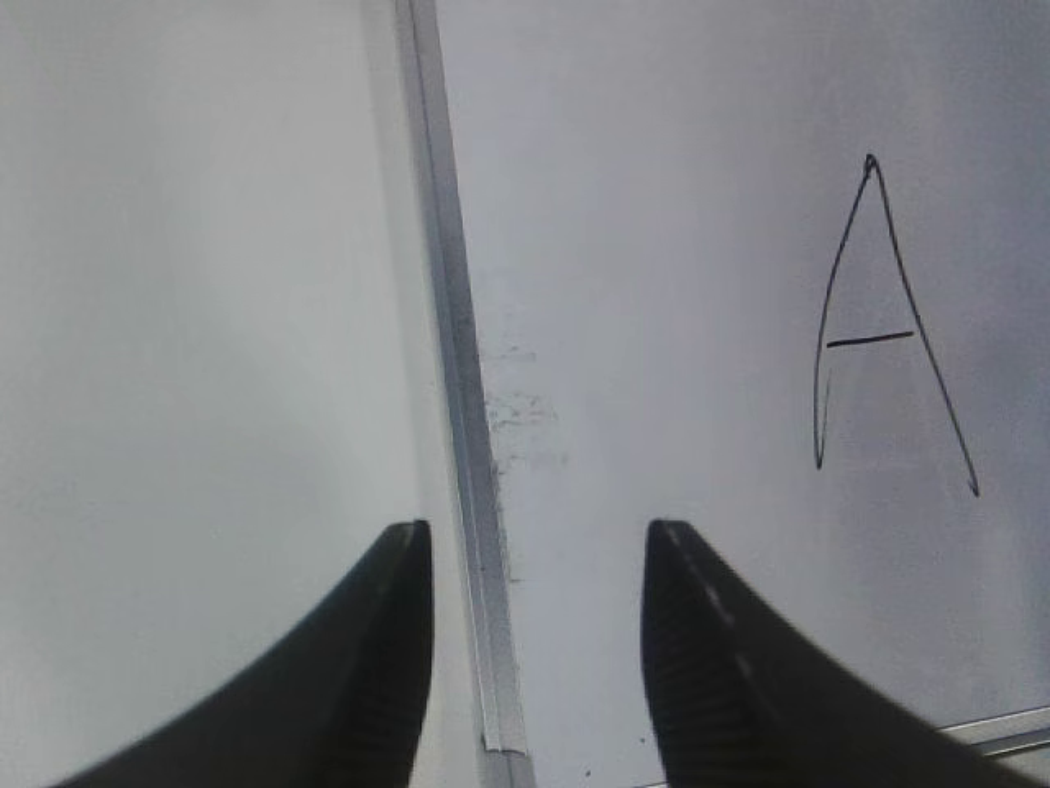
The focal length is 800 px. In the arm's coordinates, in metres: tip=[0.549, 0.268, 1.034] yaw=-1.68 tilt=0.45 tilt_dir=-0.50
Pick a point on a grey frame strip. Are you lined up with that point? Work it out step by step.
Grey frame strip: pixel (417, 32)
Spot straight below the gripper: (436, 468)
Error right in the picture: about -0.011 m
Error up in the picture: about 0.195 m
Picture right, in the arm's axes = (cos(yaw), sin(yaw)) = (cos(-1.68), sin(-1.68)) = (-0.109, -0.994)
Picture up, in the arm's axes = (-sin(yaw), cos(yaw)) = (0.994, -0.109)
Move = error right * picture right + error up * picture up = -0.011 * (-0.109, -0.994) + 0.195 * (0.994, -0.109) = (0.195, -0.010) m
Goal = tip + move = (0.549, 0.268) + (0.195, -0.010) = (0.744, 0.258) m
Distance to move = sqrt(0.195^2 + (-0.010)^2) = 0.195 m
Lined up (within 0.02 m)? 0.195 >= 0.02, so no
